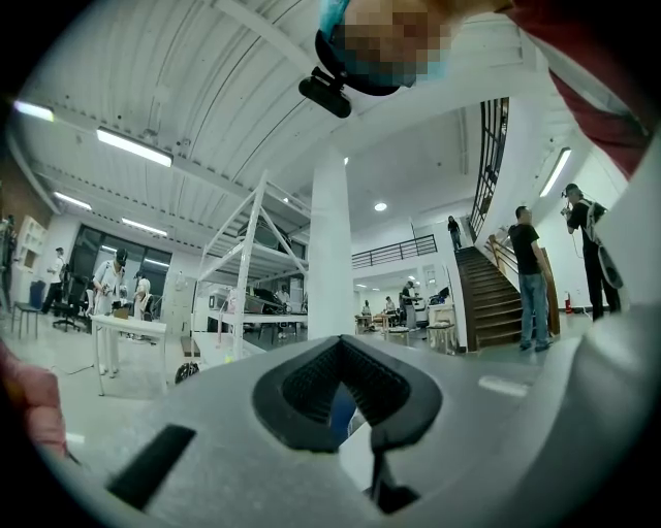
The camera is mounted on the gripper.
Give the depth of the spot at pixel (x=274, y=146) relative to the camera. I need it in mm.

1702

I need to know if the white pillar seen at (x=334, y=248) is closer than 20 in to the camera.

No.

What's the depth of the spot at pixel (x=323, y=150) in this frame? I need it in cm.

135.5

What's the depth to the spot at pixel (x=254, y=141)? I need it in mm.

1584

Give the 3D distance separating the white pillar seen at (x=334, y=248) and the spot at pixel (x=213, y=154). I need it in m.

2.342

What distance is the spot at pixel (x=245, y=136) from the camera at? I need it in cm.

148.8

